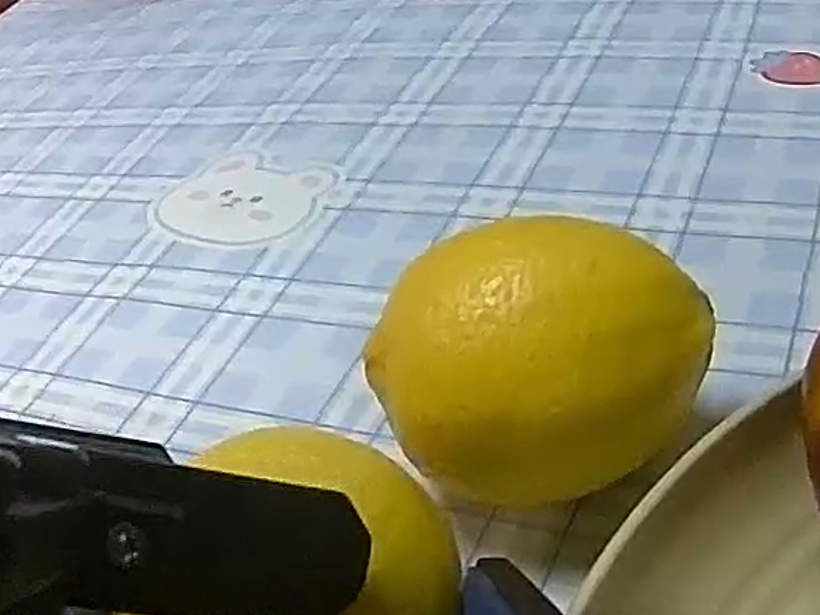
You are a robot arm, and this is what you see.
[request] will need to grip the yellow-green fruit at (537, 356), how wide is it
Measure in m. Answer in JSON.
[reply] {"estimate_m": 0.06}
[request] Find the distance between the beige plate at (717, 542) and the camera. Measure in m. Answer in JSON.
[reply] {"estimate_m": 0.16}
